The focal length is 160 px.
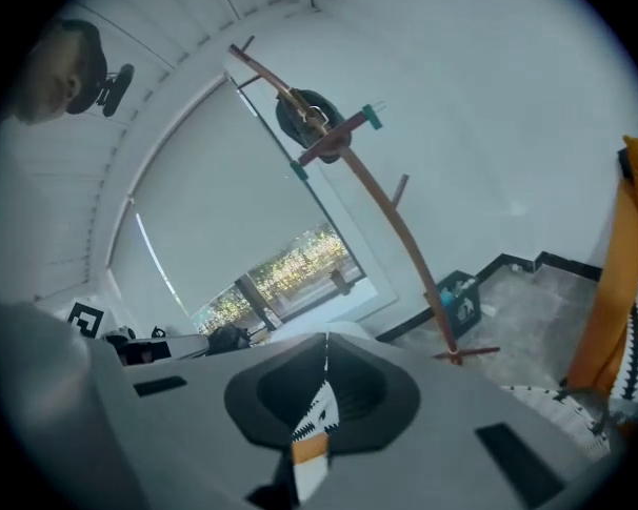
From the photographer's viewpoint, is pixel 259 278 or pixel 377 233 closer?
pixel 377 233

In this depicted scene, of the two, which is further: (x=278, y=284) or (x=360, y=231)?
(x=278, y=284)

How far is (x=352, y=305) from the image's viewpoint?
3.018 ft

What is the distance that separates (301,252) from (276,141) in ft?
2.74

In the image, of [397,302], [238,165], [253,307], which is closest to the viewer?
[397,302]

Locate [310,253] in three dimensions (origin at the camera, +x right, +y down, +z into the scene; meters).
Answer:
(-0.069, -0.008, 1.226)

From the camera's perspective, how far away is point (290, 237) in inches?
41.85

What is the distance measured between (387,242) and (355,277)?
17.68 inches

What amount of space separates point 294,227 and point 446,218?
36.72 inches

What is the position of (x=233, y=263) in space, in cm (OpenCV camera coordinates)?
(-65.9, 6.4, 115.0)

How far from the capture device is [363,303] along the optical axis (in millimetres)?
880

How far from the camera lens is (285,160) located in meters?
0.98

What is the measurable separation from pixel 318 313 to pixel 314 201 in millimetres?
775

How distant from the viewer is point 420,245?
0.78 meters

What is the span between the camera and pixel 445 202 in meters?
0.71

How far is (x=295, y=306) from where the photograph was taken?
132.6 centimetres

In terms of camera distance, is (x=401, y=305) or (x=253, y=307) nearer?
(x=401, y=305)

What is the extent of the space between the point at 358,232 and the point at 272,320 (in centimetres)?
95.9

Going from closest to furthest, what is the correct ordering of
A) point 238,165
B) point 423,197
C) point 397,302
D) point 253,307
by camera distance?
1. point 423,197
2. point 397,302
3. point 238,165
4. point 253,307

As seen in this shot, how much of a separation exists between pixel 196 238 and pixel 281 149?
0.97m

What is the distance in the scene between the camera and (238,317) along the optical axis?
55.99 inches

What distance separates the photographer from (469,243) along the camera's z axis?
720mm

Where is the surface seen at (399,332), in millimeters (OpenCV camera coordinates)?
(512, 502, 889)
